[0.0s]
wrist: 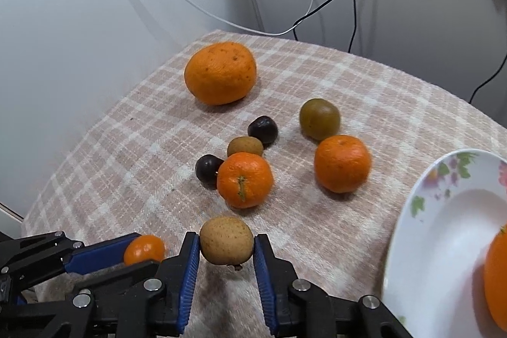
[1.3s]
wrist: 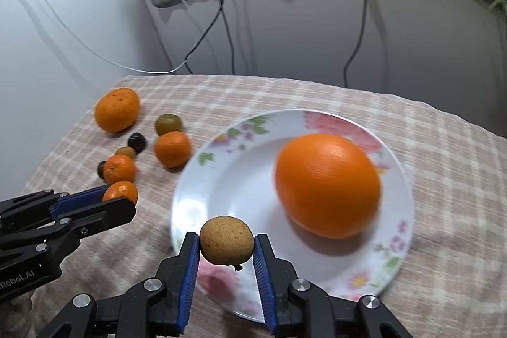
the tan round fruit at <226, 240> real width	28 mm
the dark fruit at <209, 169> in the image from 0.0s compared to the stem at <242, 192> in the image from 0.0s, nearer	the stem
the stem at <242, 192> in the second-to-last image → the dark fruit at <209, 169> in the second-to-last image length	41 mm
